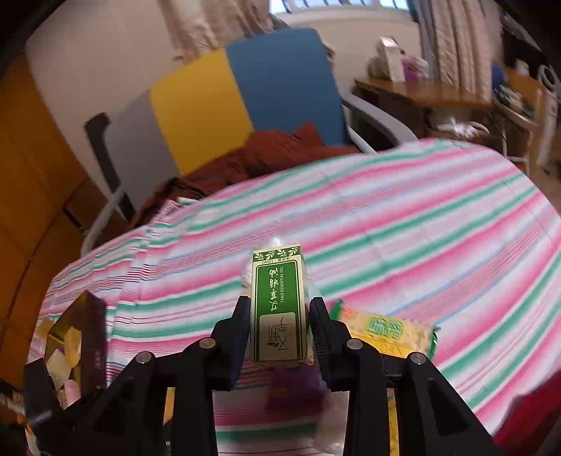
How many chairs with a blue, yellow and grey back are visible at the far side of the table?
There is one such chair.
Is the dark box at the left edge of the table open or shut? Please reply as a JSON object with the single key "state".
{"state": "open"}
Of the surface at column 219, row 333 and the green box @ column 279, row 305, which has the smaller depth?
The surface at column 219, row 333.
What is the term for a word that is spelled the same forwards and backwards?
Such a word is called a palindrome.
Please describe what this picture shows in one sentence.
A black two-fingered gripper holds a green and white package above a table covered with a striped cloth, with other items on the table and a chair with a multicoloured back behind it.
